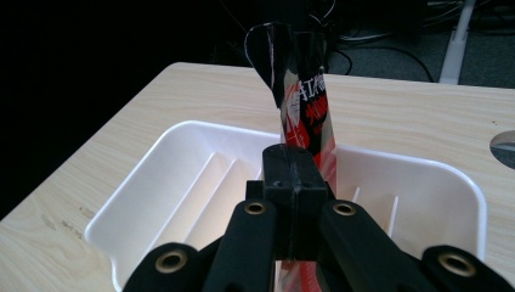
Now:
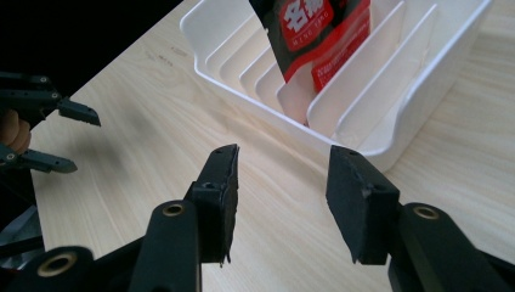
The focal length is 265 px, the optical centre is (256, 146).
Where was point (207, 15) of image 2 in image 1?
[123, 207]
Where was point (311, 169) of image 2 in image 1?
out of view
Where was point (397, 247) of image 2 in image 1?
on the gripper
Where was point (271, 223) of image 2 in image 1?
out of view
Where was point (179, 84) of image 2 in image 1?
[93, 271]
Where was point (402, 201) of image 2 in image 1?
out of view
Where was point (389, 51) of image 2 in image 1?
hidden
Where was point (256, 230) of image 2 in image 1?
out of view
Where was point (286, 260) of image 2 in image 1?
out of view
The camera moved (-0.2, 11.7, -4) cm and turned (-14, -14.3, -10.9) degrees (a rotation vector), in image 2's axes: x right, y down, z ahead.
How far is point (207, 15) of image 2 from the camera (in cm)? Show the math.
Match in image 1: (123, 207)
Lens distortion: small
Without the rotation = (123, 207) rotated by (14, 14.3, 10.9) degrees = (197, 121)
Disparity in y = 121 - 15 = 106 px
Pixels from centre = 121 - 146 = -25 px
Depth = (focal length × move down - pixels from centre × move ahead) / disparity = (265 × 11.7 - (-25) × (-4)) / 106 = (3100.5 - 100) / 106 = 3000.5 / 106 = 28.3 cm
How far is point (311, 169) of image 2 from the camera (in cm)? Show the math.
Match in image 1: out of view, so can't triangulate
Depth ≈ 22.8 cm
